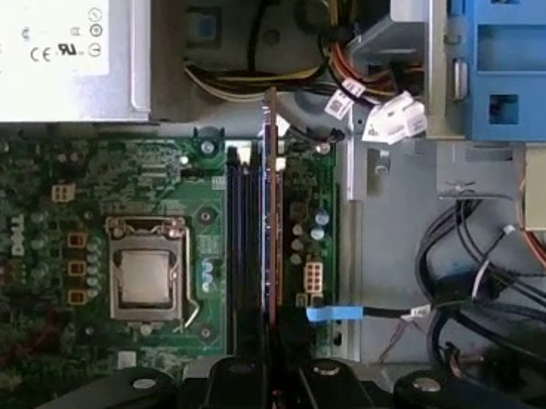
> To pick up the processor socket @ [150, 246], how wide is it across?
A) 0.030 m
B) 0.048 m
B
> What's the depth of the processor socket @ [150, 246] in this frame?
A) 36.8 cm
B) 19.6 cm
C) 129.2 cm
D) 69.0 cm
A
